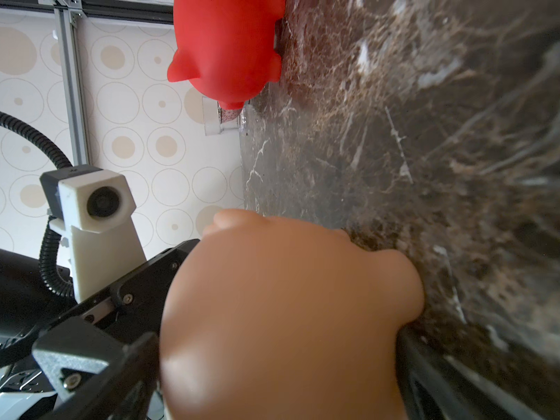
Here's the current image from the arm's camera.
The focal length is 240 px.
(1) Which side of the red piggy bank at x=225, y=57 do I put my fingers on to slide it closer to the gripper, left or right, in the camera view?
Solution: left
(2) If a second camera were placed far out along the first camera's view direction, facing back at it, which object would it see as more distant, the peach piggy bank at x=316, y=317 or the red piggy bank at x=225, y=57?
Solution: the peach piggy bank
(3) As the camera sees it, on which side, right or left, is the peach piggy bank at x=316, y=317 free to be touched without a sideways swipe also catching the red piggy bank at x=225, y=57?
Solution: right
